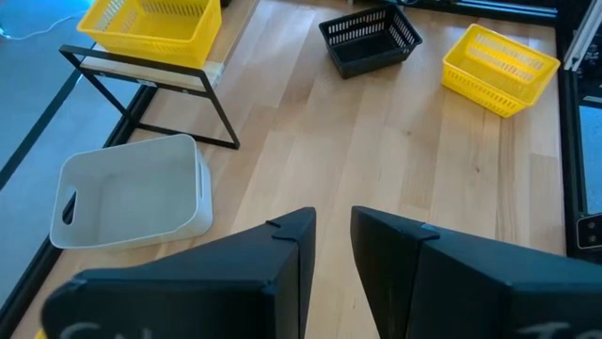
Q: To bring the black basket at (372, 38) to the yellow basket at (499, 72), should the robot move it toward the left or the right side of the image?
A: Right
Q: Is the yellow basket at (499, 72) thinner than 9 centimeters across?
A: No
